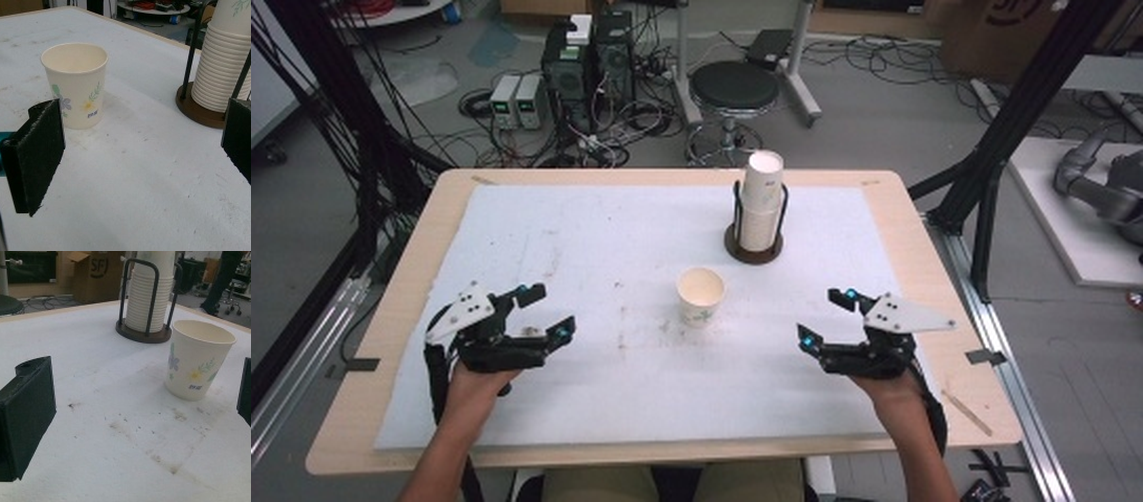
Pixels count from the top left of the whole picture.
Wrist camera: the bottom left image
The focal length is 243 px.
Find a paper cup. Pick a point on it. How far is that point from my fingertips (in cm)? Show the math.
Where the fingertips would meet: at (145, 384), depth ≈ 11.4 cm
Paper cup: at (197, 367), depth ≈ 26.5 cm
Ahead = object depth - fingertip depth = 26.5 - 11.4 = 15.1 cm
Right of the fingertips ≈ 6.9 cm
Down from the fingertips ≈ -0.8 cm
Total distance = sqrt(ahead^2 + right^2 + down^2) = sqrt(15.1^2 + 6.9^2 + (-0.8)^2) = 16.6 cm
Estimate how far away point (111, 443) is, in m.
0.217
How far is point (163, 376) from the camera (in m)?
0.335
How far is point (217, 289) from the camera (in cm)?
285.2
